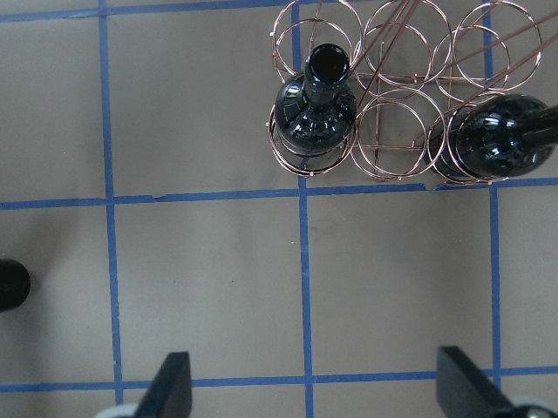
**Question:** Distance, the surface at (359, 373) to the surface at (431, 178)?
**Answer:** Around 0.262 meters, point to point.

**Question:** In this picture, how far from the camera is the surface at (126, 144)?
**Answer:** 0.509 meters or so.

**Question:** How far do you reckon the surface at (389, 23) is from the surface at (233, 166)?
**Answer:** The distance is about 0.261 meters.

